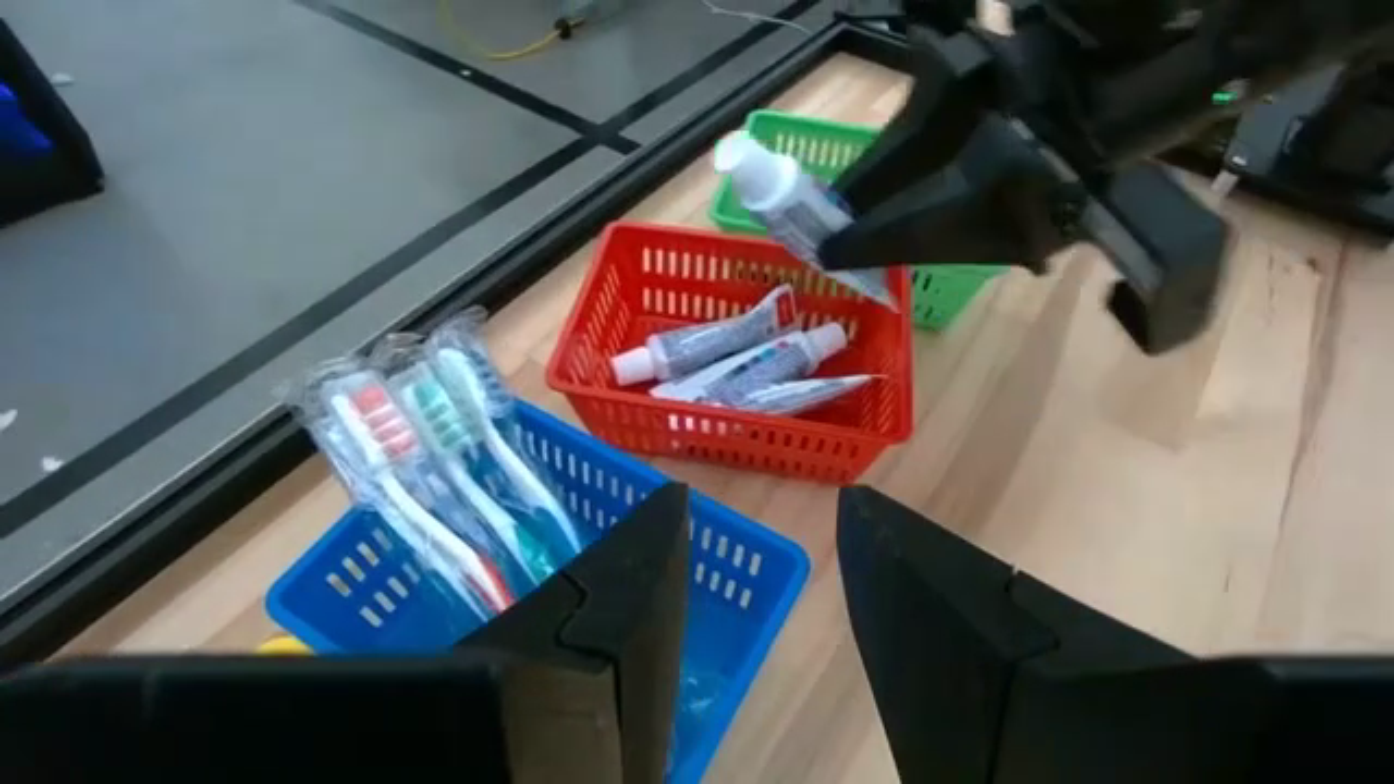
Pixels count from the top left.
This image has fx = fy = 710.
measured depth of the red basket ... 11.7 inches
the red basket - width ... 6.0 inches
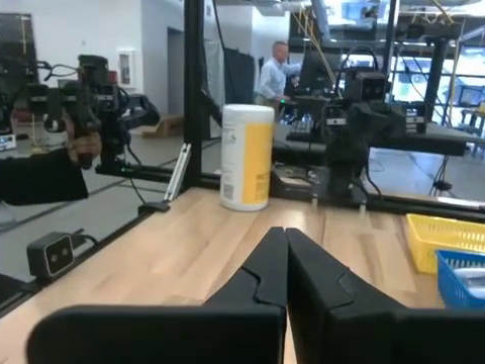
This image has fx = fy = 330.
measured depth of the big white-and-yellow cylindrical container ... 25.9 inches
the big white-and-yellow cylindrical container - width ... 4.0 inches
